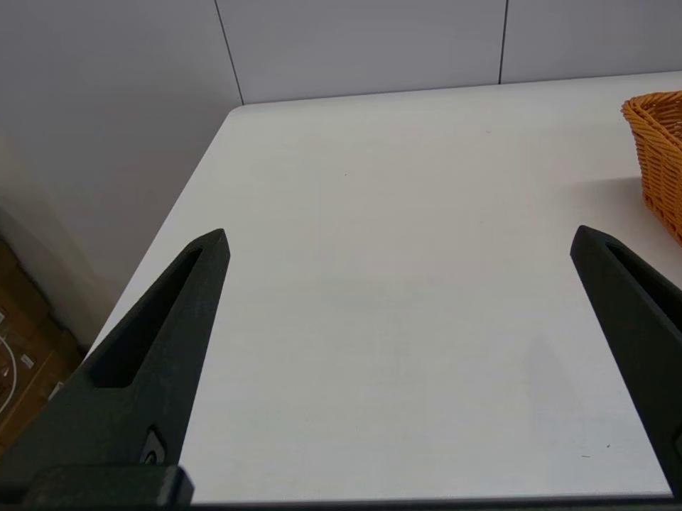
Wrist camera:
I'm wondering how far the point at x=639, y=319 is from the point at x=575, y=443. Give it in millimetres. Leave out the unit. 222
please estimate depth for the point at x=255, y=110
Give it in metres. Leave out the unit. 0.708
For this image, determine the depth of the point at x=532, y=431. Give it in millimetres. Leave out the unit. 276
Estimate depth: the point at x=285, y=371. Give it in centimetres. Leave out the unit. 33.7
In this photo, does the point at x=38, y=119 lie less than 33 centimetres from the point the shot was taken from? nope
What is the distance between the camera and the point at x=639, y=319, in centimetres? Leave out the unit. 8.8
